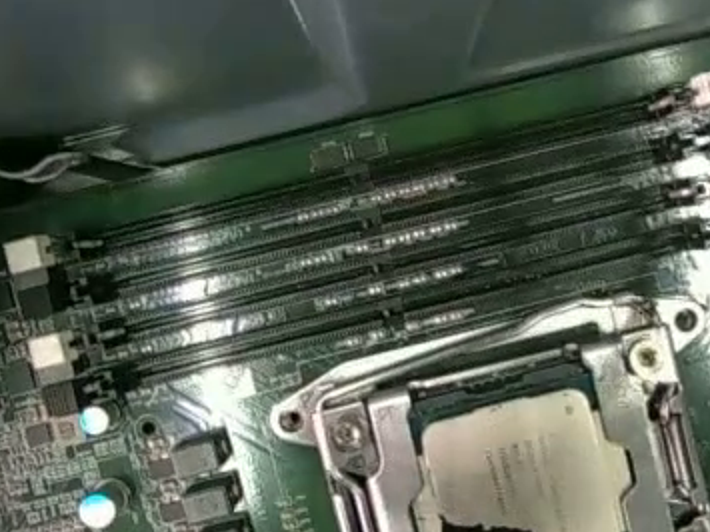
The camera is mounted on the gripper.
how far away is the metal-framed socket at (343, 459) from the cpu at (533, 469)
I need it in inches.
1.7
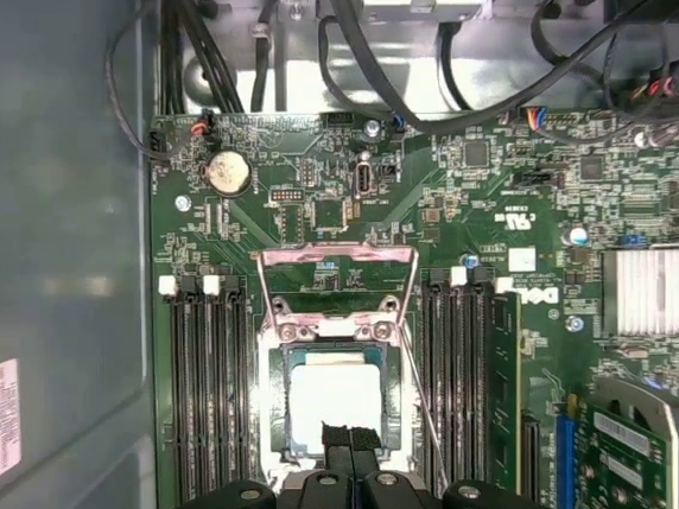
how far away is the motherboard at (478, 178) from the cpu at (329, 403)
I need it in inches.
5.3
